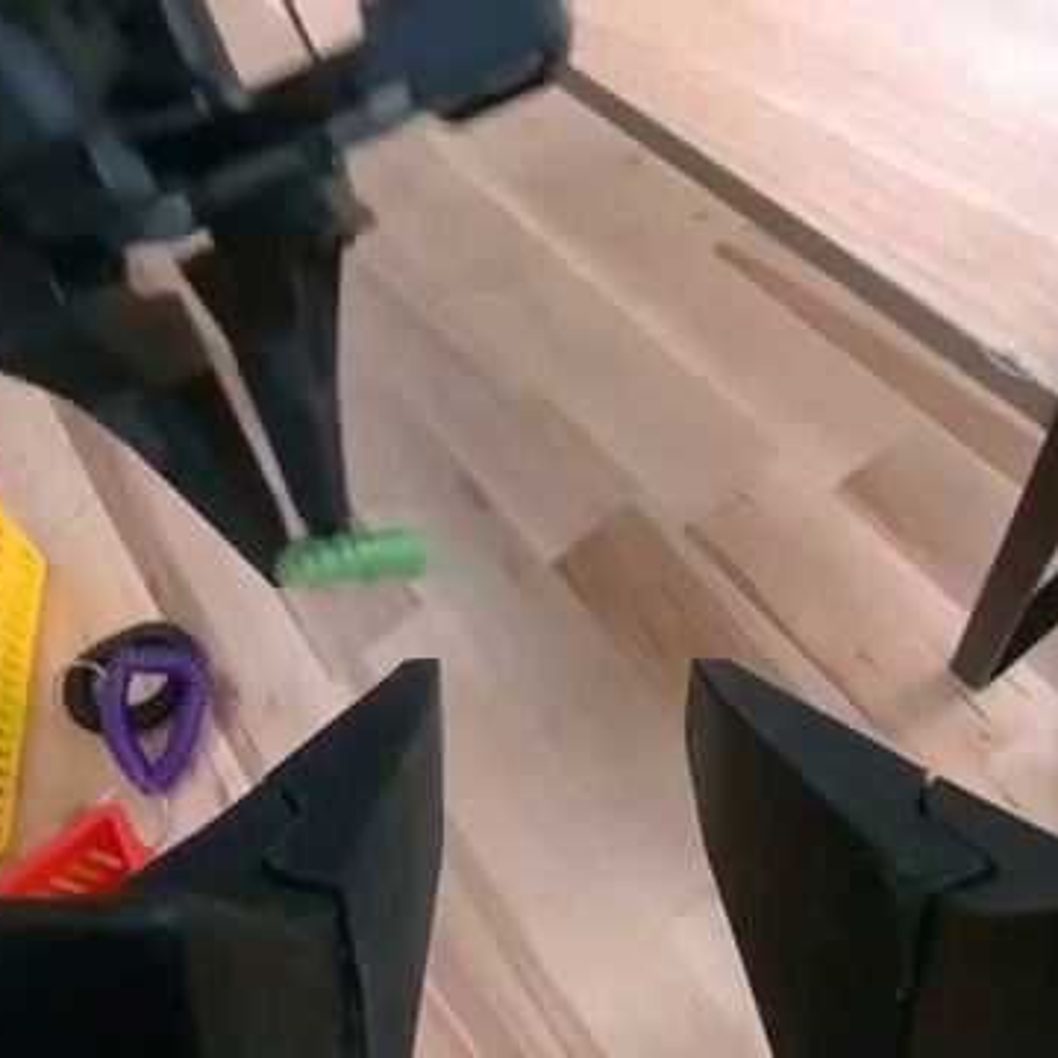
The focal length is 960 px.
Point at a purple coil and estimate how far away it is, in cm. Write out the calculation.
Location: (174, 662)
Edge pixels: (155, 648), (155, 794)
Span in the image = 794 − 648 = 146 px
Physical span ≈ 5.3 cm
Distance from the camera = focal length × physical span / span in the image = 960 × 5.3 / 146 = 34.8 cm
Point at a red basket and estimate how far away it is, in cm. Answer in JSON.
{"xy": [92, 856], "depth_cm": 29.3}
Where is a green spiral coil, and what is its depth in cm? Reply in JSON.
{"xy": [365, 556], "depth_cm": 20.9}
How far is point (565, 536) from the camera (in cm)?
35.0
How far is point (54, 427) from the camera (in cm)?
45.2
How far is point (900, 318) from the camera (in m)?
0.192
